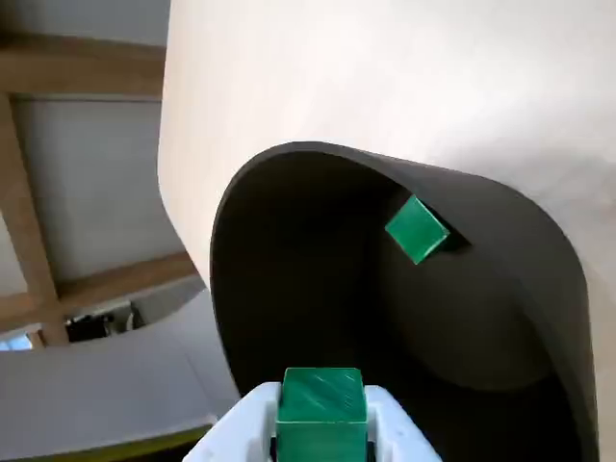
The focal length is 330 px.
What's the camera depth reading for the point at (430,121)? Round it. ~13 cm
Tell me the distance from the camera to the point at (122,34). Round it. ~56 cm
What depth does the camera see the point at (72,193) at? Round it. ~68 cm
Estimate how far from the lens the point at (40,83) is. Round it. ~52 cm
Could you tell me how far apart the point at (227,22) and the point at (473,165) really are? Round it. ~17 cm
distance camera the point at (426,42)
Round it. ~12 cm
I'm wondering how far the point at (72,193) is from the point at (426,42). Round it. ~73 cm
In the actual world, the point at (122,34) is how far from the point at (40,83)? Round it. ~16 cm
